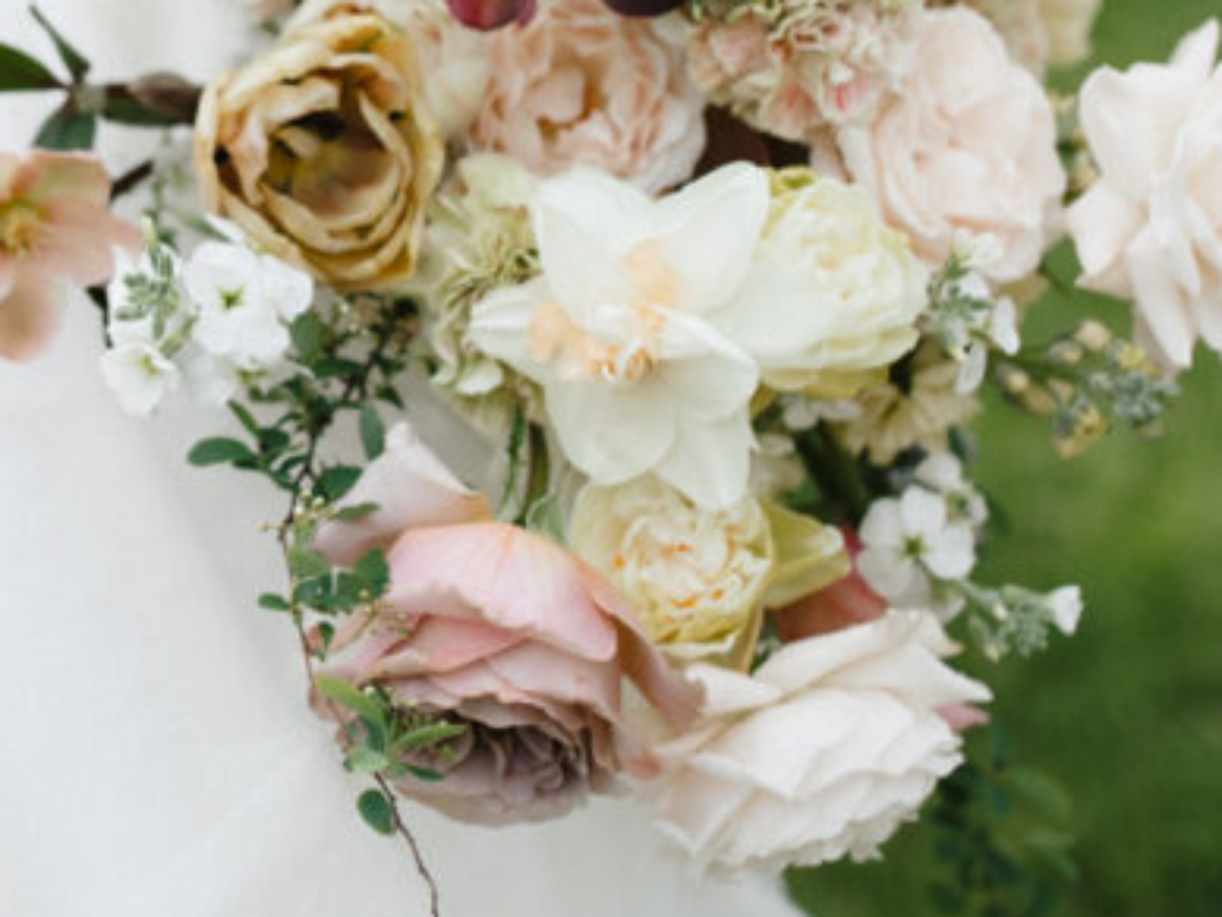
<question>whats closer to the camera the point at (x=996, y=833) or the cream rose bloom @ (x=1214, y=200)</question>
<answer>It looks like the cream rose bloom @ (x=1214, y=200) is nearer.</answer>
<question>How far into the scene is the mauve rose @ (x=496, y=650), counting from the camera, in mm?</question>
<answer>Roughly 887 millimetres from the viewpoint.</answer>
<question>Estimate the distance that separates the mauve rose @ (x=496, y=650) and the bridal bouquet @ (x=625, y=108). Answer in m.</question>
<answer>That's roughly 0.151 metres.</answer>
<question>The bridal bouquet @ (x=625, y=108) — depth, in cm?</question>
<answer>Its depth is about 96.0 centimetres.</answer>
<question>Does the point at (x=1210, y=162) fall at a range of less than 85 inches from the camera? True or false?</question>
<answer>true</answer>
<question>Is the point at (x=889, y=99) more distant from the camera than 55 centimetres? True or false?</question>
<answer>true</answer>
